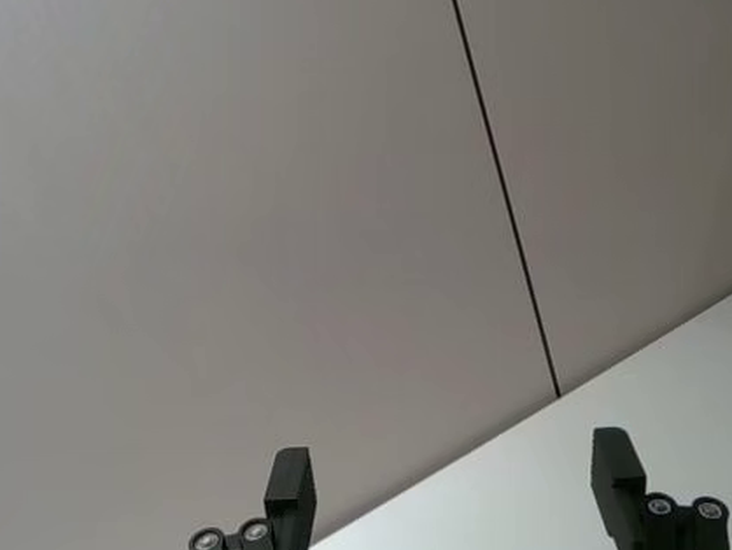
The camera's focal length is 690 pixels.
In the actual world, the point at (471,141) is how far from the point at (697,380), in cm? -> About 28 cm.
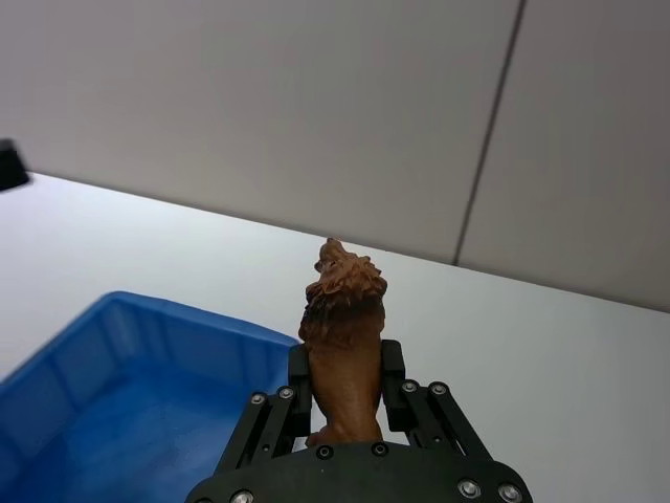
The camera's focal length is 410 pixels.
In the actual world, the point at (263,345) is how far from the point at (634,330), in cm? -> About 40 cm.
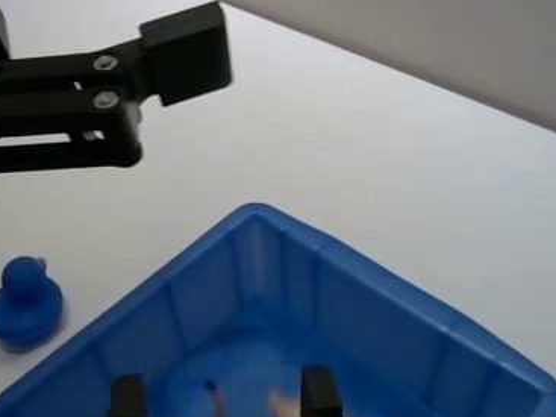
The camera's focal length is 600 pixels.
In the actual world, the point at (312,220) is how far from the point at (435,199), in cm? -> About 9 cm.
